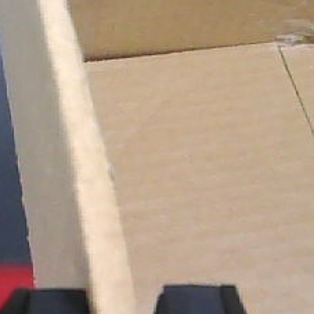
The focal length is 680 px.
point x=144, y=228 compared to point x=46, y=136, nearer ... point x=46, y=136
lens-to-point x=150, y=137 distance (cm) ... 35
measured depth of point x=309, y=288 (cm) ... 32
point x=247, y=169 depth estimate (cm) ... 35
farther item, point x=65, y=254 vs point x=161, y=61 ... point x=161, y=61
